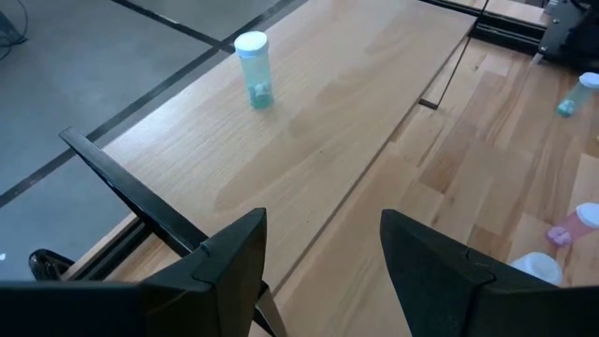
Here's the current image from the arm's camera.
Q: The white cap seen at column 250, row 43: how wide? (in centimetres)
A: 2.6 centimetres
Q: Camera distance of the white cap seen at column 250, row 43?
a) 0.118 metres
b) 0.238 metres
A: b
